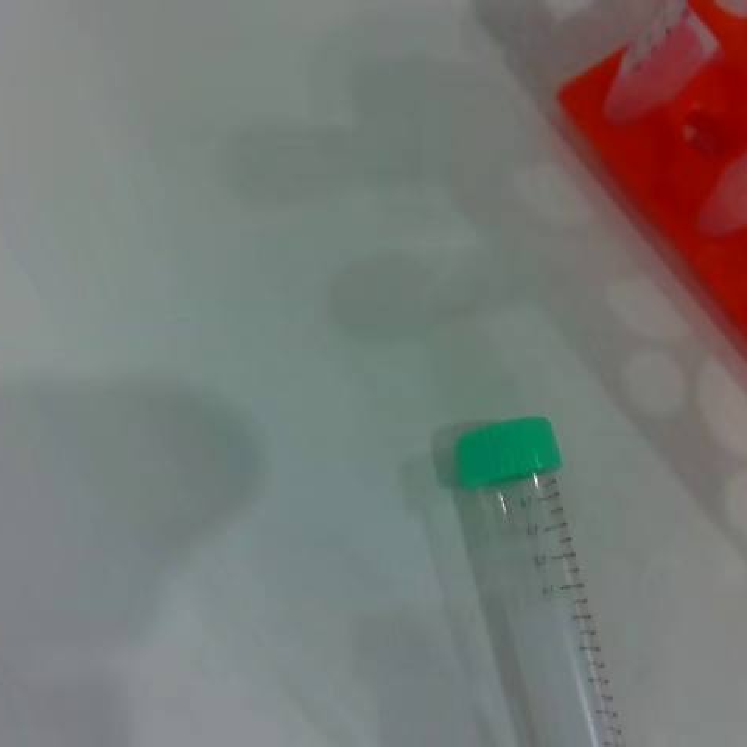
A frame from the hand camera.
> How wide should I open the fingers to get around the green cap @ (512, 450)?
0.4in
